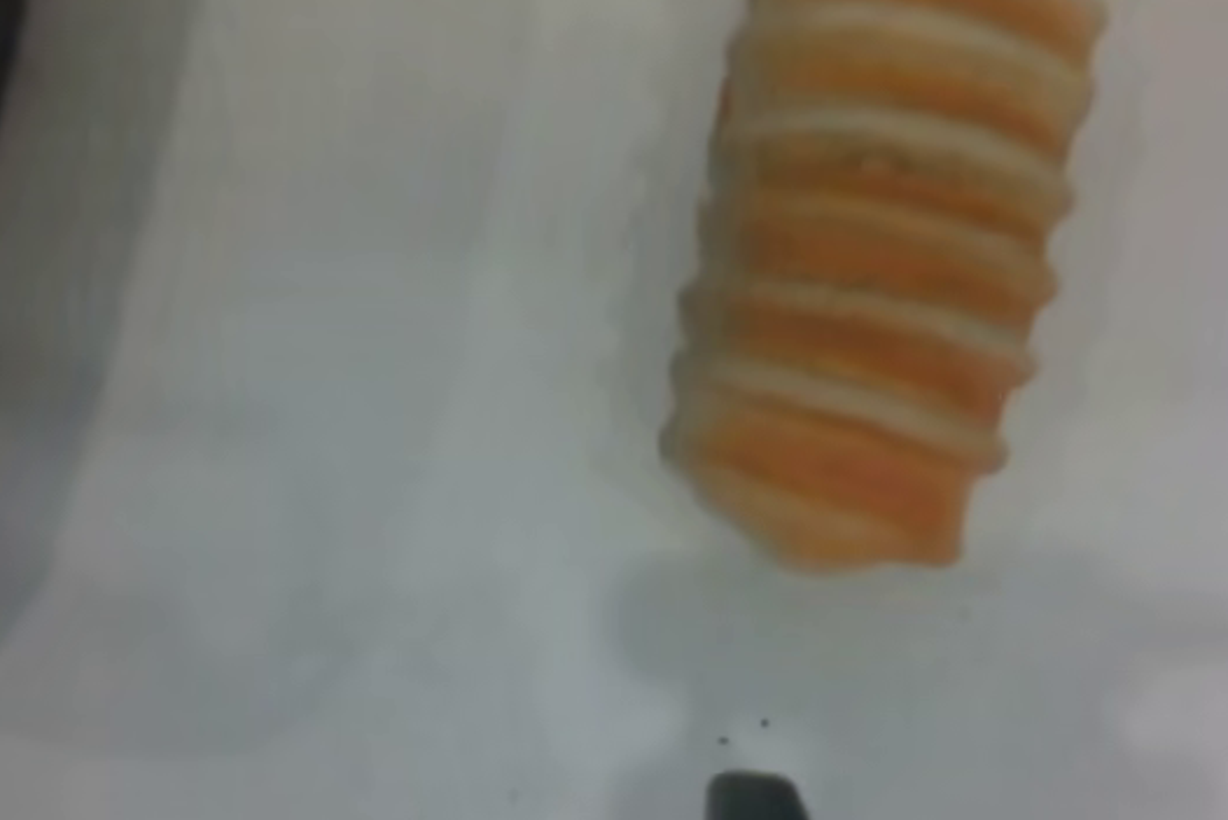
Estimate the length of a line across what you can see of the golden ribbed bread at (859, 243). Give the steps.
Real span ~ 6.2 cm
Edge pixels: (703, 214), (1055, 280)
Span in the image = sqrt((1055 - 703)**2 + (280 - 214)**2) = 358 px
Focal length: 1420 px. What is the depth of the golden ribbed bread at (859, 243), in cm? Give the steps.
Distance from the camera = focal length * real span / span in the image = 1420 * 6.2 / 358 = 24.6 cm
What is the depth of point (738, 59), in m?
0.257
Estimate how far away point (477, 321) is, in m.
0.277
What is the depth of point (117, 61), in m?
0.286
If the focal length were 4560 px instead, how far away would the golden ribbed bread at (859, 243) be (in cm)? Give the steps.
Distance from the camera = focal length * real span / span in the image = 4560 * 6.2 / 358 = 79.0 cm
